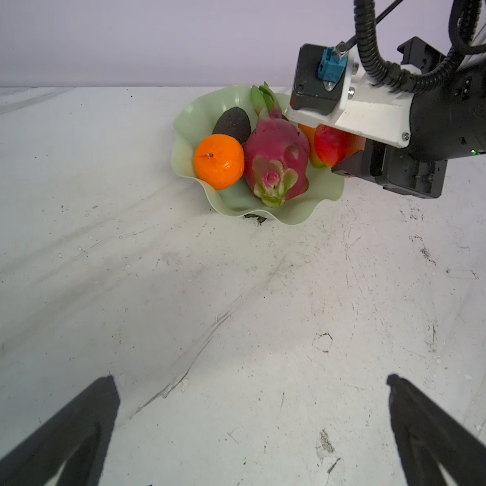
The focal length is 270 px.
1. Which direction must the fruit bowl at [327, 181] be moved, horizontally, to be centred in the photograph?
Left
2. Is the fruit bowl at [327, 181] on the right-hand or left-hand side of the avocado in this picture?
Right
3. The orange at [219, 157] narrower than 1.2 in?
No
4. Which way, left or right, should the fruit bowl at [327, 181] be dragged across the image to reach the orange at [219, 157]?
Left
